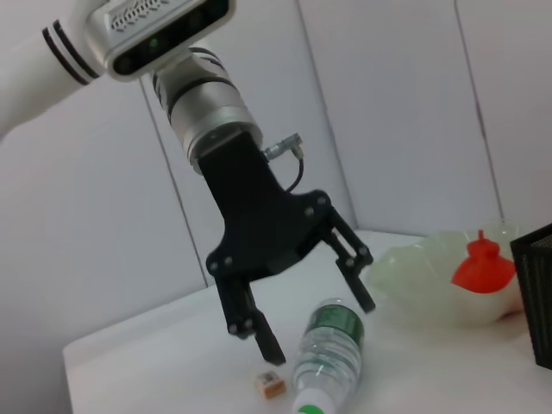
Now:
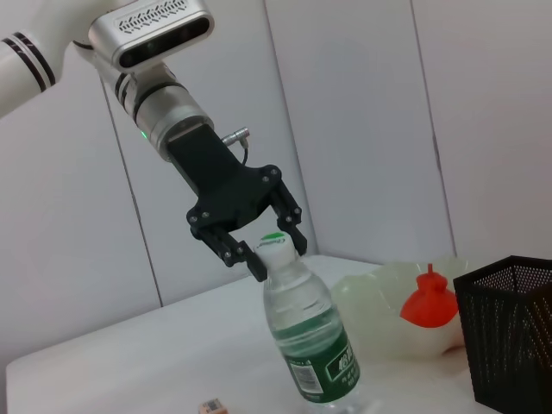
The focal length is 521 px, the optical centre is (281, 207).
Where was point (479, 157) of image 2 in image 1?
[526, 118]
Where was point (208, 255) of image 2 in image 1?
hidden
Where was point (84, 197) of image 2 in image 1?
[127, 184]
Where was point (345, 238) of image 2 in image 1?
[386, 211]
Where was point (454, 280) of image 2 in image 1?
[511, 243]
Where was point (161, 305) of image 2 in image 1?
[206, 286]
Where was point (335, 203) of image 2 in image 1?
[373, 176]
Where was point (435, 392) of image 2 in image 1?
[493, 357]
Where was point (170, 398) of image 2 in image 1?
[225, 372]
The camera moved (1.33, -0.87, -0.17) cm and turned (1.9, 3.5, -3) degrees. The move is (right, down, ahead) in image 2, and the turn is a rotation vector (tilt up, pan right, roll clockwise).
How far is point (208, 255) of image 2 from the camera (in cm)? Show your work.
Match in image 1: hidden, so can't triangulate
Estimated depth ≈ 101.3 cm
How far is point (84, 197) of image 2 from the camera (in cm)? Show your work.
Match in image 1: (127, 184)
Lens distortion: small
With the camera's turn undone = (127, 184) rotated by (-1.9, -3.5, 3) degrees = (93, 192)
Disparity in x = 93 − 84 = 9 px, too small to triangulate
Estimated depth ≈ 90.6 cm
